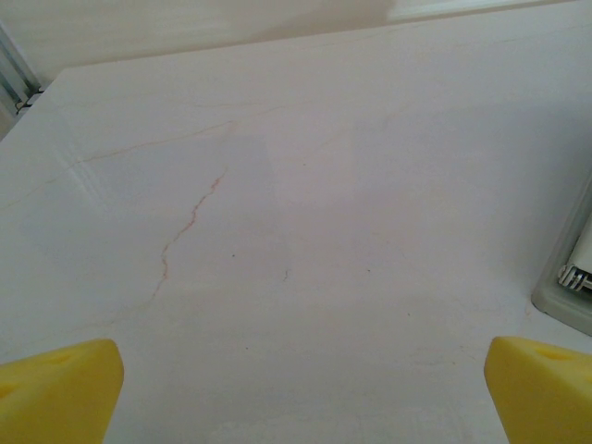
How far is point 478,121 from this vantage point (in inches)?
10.16

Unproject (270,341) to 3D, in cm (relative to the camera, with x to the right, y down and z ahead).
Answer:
(-1.2, 5.5, 16.7)

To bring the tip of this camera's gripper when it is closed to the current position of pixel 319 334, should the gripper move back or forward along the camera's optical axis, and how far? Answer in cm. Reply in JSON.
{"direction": "forward", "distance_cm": 7.3}

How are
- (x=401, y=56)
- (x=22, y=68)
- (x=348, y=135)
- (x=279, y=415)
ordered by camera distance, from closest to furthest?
(x=279, y=415) → (x=348, y=135) → (x=401, y=56) → (x=22, y=68)

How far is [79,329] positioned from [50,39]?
1.226ft

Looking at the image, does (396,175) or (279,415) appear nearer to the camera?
(279,415)

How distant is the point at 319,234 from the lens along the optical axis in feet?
0.68

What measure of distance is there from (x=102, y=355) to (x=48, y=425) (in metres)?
0.02

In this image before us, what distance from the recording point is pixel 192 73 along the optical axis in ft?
1.19

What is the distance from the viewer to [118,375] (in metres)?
0.10

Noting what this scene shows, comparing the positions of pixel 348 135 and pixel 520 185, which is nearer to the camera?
pixel 520 185

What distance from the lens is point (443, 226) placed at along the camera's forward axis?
200 mm

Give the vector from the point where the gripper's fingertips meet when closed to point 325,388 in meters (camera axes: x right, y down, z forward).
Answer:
(0.010, 0.035, 0.057)

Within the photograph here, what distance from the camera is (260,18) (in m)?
0.39

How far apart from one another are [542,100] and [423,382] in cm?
23.4

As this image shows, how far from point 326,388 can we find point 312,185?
12.4cm

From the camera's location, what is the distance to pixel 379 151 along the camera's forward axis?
248mm

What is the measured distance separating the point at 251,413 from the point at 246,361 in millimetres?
22

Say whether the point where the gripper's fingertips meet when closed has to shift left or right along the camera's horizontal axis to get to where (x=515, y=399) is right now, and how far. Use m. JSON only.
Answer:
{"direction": "right", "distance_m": 0.048}

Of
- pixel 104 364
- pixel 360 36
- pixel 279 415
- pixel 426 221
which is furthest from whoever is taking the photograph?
pixel 360 36

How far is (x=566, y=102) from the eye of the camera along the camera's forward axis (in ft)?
0.86

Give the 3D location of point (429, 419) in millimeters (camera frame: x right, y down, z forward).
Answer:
(51, 76, 139)

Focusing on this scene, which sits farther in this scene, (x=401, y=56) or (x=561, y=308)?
(x=401, y=56)

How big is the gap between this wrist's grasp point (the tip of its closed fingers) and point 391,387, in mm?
74

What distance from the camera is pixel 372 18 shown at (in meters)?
0.40

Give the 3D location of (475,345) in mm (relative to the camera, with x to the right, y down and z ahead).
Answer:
(77, 53, 155)

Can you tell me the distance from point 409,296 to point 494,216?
72 mm
